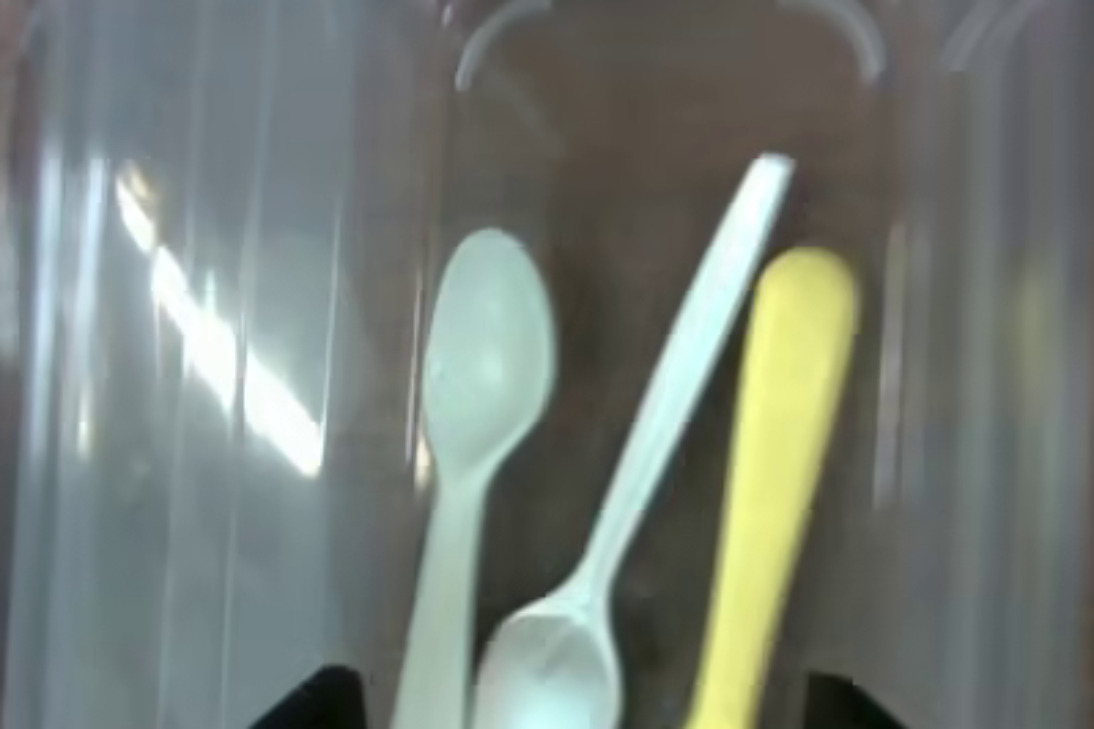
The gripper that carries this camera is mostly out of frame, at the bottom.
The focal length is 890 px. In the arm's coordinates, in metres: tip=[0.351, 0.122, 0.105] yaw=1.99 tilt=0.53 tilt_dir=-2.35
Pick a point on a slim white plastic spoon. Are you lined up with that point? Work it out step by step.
Slim white plastic spoon: pixel (631, 513)
Spot straight below the gripper: (680, 570)
Gap right in the image ≈ -0.010 m
Gap up in the image ≈ 0.013 m
Image right, in the arm's axes = (cos(yaw), sin(yaw)) = (cos(1.99), sin(1.99)) = (-0.407, 0.913)
Image up, in the arm's axes = (-sin(yaw), cos(yaw)) = (-0.913, -0.407)
Move = gap right × image right + gap up × image up = -0.010 × (-0.407, 0.913) + 0.013 × (-0.913, -0.407) = (-0.008, -0.014) m
New position = tip + move = (0.351, 0.122) + (-0.008, -0.014) = (0.343, 0.108) m
Distance to move = √((-0.008)² + (-0.014)²) = 0.016 m
Lined up (within 0.02 m)? 0.016 < 0.02, so yes
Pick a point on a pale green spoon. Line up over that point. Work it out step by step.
Pale green spoon: pixel (467, 527)
Spot straight below the gripper: (680, 570)
Gap right in the image ≈ -0.050 m
Gap up in the image ≈ 0.008 m
Image right, in the arm's axes = (cos(yaw), sin(yaw)) = (cos(1.99), sin(1.99)) = (-0.407, 0.913)
Image up, in the arm's axes = (-sin(yaw), cos(yaw)) = (-0.913, -0.407)
Move = gap right × image right + gap up × image up = -0.050 × (-0.407, 0.913) + 0.008 × (-0.913, -0.407) = (0.013, -0.049) m
New position = tip + move = (0.351, 0.122) + (0.013, -0.049) = (0.364, 0.073) m
Distance to move = √(0.013² + (-0.049)²) = 0.051 m
Already lined up (within 0.02 m)? 0.051 ≥ 0.02, so no
